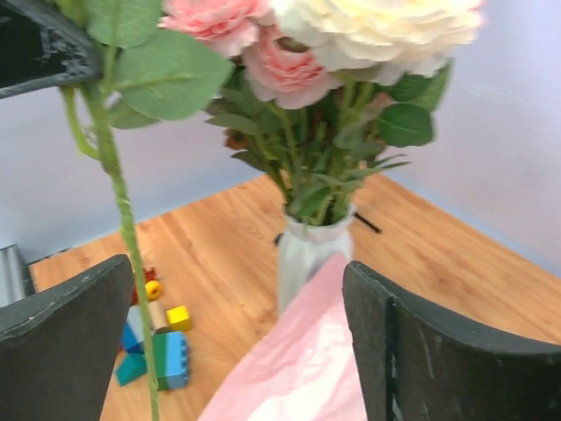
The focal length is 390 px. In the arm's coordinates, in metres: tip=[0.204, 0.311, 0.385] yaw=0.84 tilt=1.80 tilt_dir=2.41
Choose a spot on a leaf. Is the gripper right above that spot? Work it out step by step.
Leaf: at (173, 72)
Going straight down, the gripper lands: below the image
Offset right in the image ≈ -0.021 m
Offset up in the image ≈ 0.037 m
Image right, in the arm's axes = (cos(yaw), sin(yaw)) = (cos(0.84), sin(0.84)) = (0.667, 0.745)
Image up, in the arm's axes = (-sin(yaw), cos(yaw)) = (-0.745, 0.667)
Move = offset right * image right + offset up * image up = -0.021 * (0.667, 0.745) + 0.037 * (-0.745, 0.667) = (-0.042, 0.009) m
Goal = tip + move = (0.204, 0.311) + (-0.042, 0.009) = (0.162, 0.320) m
Length of the move = sqrt((-0.042)^2 + 0.009^2) = 0.043 m
Lined up (within 0.02 m)? 0.043 >= 0.02, so no
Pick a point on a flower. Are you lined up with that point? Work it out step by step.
Flower: at (289, 80)
Going straight down, the gripper lands: below the image
Offset right in the image ≈ 0.028 m
Offset up in the image ≈ 0.120 m
Image right, in the arm's axes = (cos(yaw), sin(yaw)) = (cos(0.84), sin(0.84)) = (0.667, 0.745)
Image up, in the arm's axes = (-sin(yaw), cos(yaw)) = (-0.745, 0.667)
Move = offset right * image right + offset up * image up = 0.028 * (0.667, 0.745) + 0.120 * (-0.745, 0.667) = (-0.071, 0.101) m
Goal = tip + move = (0.204, 0.311) + (-0.071, 0.101) = (0.133, 0.412) m
Length of the move = sqrt((-0.071)^2 + 0.101^2) = 0.123 m
Lined up (within 0.02 m)? 0.123 >= 0.02, so no
